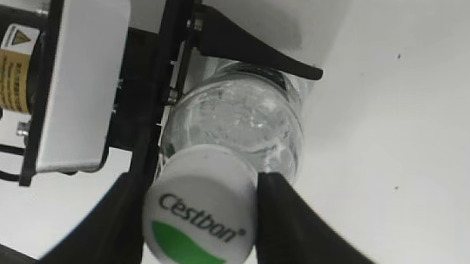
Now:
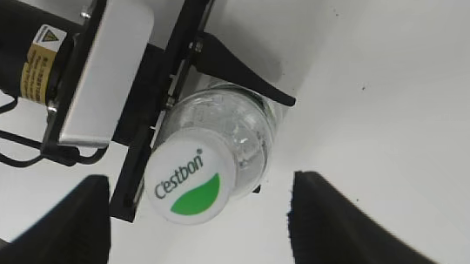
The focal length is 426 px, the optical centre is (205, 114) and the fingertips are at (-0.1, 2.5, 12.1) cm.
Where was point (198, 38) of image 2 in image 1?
[196, 14]
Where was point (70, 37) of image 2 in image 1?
[39, 37]
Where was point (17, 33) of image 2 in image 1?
out of view
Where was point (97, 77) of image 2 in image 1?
[69, 89]
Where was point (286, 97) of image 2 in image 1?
[311, 69]
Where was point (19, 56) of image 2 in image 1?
out of view
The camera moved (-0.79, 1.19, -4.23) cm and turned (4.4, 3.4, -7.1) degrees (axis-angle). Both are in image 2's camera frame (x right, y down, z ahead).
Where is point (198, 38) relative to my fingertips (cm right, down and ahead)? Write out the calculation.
Match in image 1: (196, 14)
Lens distortion: small
Without the rotation = (196, 14) rotated by (-4.4, -3.4, 7.1) degrees = (181, 46)
Parallax in x = 181 - 198 = -17 px
Pixels from centre = 181 - 205 = -24 px
Depth = (focal length × move right - pixels from centre × move ahead) / parallax = (426 × (-0.79) - (-24) × (-4.23)) / (-17) = (-336.54 - 101.52) / (-17) = -438.06 / (-17) = 25.8 cm
Right of the camera = (x - centre x) × depth / focal length = (198 - 205) × 25.8 / 426 = -0.4 cm
Down from the camera = (y - centre y) × depth / focal length = (38 - 114) × 25.8 / 426 = -4.6 cm
From the fingertips = (right, down, depth) - fingertips = (-0.4, -4.6, 25.8) - (-0.1, 2.5, 12.1) = (-0.3, -7.1, 13.7) cm
Between the fingers? no
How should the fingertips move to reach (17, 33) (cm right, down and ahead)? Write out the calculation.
Match in image 1: out of view, so can't triangulate
Estimated depth ≈ 24.7 cm
Right of the camera = (x - centre x) × depth / focal length = (17 - 205) × 24.7 / 426 = -10.9 cm
Down from the camera = (y - centre y) × depth / focal length = (33 - 114) × 24.7 / 426 = -4.7 cm
From the fingertips = (right, down, depth) - fingertips = (-10.9, -4.7, 24.7) - (-0.1, 2.5, 12.1) = (-10.8, -7.2, 12.6) cm
Between the fingers? no
